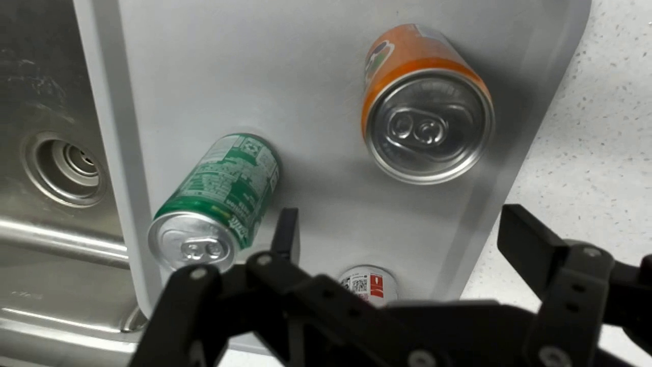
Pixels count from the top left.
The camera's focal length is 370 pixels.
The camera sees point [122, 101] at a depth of 273mm.
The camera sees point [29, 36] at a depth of 406mm.
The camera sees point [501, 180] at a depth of 270mm.
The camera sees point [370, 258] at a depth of 338mm.
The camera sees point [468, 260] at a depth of 310mm.
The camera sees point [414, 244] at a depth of 324mm.
